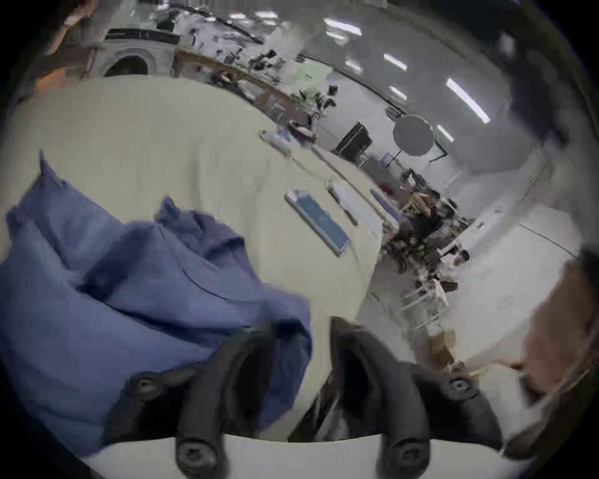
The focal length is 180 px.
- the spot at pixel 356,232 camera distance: 16.5 inches.
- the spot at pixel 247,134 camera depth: 17.0 inches.
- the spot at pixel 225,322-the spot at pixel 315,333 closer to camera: The spot at pixel 225,322.
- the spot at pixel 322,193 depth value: 17.4 inches.
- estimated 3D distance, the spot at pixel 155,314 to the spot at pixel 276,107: 182.6 inches.
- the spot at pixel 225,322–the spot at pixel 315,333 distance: 4.4 inches.
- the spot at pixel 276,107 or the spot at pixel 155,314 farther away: The spot at pixel 276,107.
